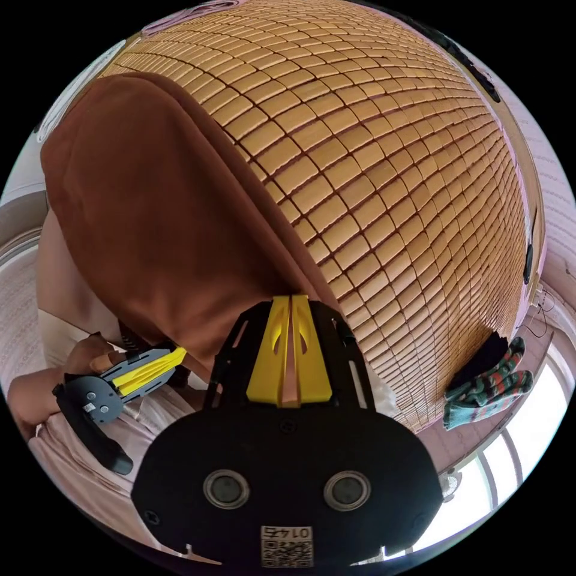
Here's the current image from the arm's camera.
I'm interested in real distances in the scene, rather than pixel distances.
The estimated distance from point x=183, y=405 to point x=248, y=159 is 39.2 cm.
The real-world distance between point x=425, y=256 and point x=377, y=286 is approximately 7.3 cm.
How much farther point x=183, y=405 is than point x=425, y=256 from the camera: 9.6 cm.
